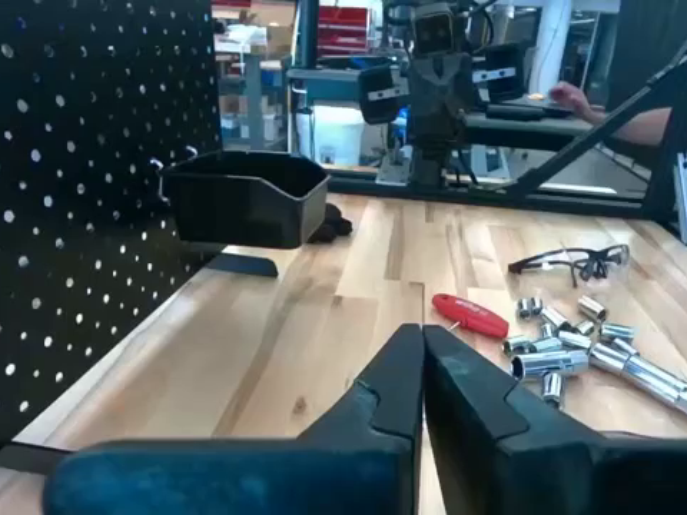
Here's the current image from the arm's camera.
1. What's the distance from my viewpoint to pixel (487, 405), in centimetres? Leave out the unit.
6.6
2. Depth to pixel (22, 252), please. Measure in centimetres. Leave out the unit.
25.4
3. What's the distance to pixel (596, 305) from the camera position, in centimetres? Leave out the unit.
42.0
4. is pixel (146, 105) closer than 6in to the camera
no
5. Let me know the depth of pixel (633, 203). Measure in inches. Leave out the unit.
28.1
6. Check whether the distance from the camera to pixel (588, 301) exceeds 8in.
yes
